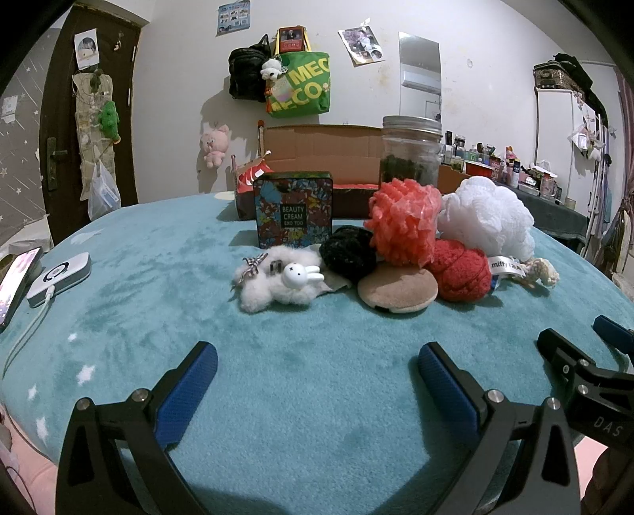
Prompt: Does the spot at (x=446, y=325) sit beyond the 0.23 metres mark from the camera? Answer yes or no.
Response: no

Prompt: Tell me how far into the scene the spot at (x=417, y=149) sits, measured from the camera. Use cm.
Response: 17.3 centimetres

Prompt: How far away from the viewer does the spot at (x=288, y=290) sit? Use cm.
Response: 13.6 centimetres

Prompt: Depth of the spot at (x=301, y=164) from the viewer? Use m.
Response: 0.496 metres

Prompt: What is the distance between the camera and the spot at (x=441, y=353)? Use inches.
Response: 3.5 inches

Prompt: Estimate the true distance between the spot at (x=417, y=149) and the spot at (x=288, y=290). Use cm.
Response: 15.7 centimetres

